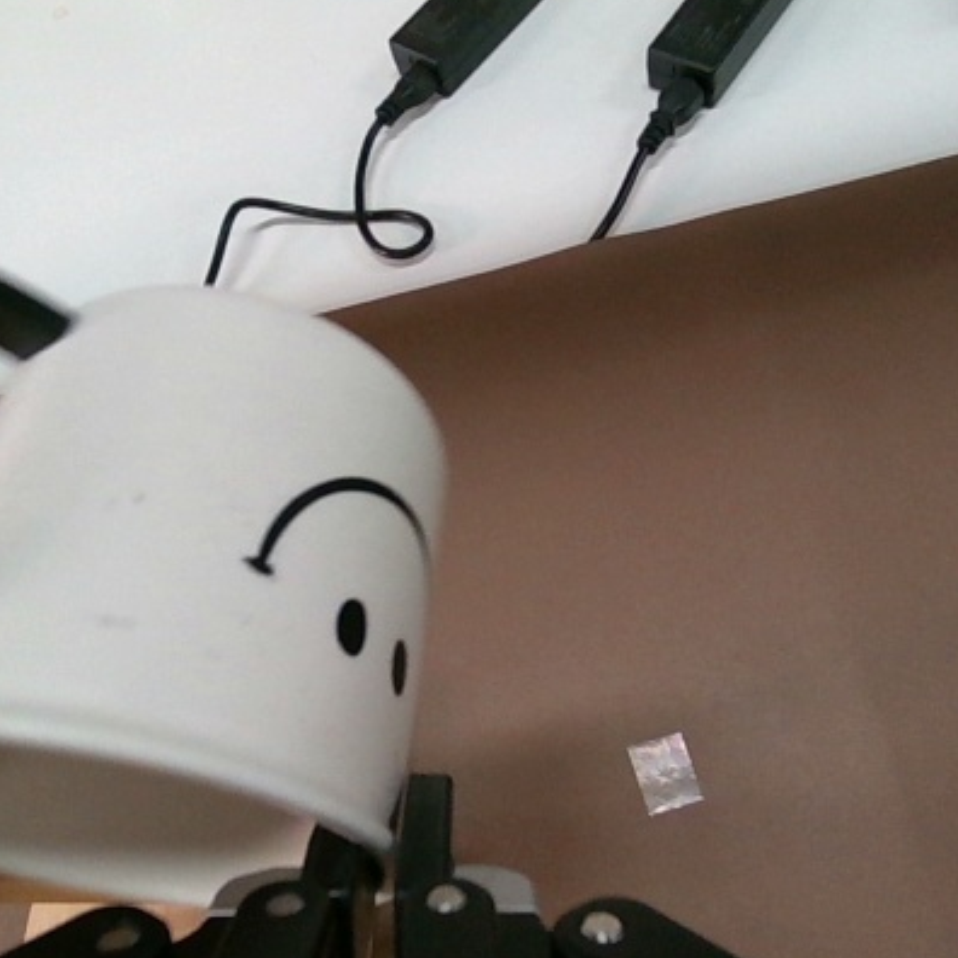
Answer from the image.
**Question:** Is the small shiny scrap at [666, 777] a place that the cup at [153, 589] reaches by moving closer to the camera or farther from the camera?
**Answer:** farther

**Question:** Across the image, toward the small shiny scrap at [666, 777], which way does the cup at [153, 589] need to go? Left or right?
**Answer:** right

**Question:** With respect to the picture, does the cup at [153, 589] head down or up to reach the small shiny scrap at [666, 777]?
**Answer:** down

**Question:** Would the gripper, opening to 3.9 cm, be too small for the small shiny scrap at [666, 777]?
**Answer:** no

